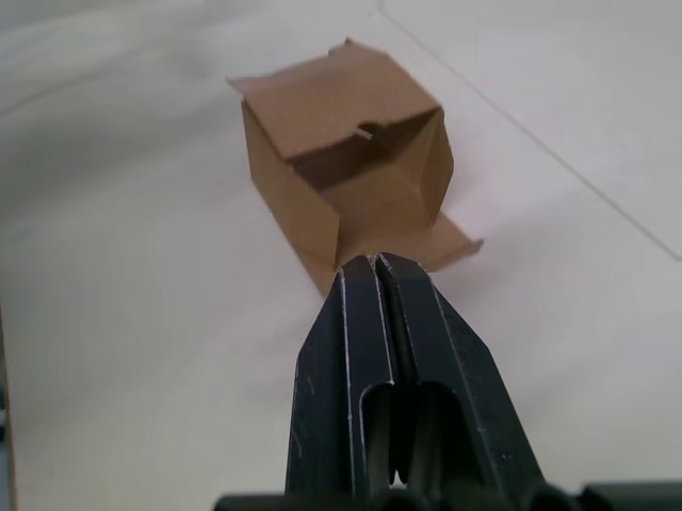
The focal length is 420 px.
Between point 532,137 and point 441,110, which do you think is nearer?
point 441,110

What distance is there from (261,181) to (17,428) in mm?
178

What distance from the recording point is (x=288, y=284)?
9.49 inches

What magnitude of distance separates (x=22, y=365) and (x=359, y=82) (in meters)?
0.24

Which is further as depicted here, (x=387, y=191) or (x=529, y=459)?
(x=387, y=191)

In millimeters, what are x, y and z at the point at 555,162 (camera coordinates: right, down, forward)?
(157, -68, 305)

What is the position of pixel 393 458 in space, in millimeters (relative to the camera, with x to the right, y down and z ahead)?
(8, 32, 66)

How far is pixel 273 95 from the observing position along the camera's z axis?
0.24 metres

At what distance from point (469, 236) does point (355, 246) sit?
2.90 inches

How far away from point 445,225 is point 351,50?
0.13 meters

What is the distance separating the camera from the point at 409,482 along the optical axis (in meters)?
0.07

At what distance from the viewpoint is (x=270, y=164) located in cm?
23.7

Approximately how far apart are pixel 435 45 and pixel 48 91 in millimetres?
339

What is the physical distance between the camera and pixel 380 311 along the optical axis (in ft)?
0.23

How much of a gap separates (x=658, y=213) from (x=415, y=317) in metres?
0.29

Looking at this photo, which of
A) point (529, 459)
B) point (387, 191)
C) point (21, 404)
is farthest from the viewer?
point (387, 191)

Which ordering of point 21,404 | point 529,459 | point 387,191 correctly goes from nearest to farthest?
point 529,459 → point 21,404 → point 387,191

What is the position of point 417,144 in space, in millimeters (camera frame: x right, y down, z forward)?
(45, -66, 250)

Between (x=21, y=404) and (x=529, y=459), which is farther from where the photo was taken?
(x=21, y=404)

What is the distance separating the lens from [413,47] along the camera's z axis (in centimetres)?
39.0

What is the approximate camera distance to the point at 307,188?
0.21 meters

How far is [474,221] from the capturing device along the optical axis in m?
0.27

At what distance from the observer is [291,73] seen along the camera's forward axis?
0.26 m
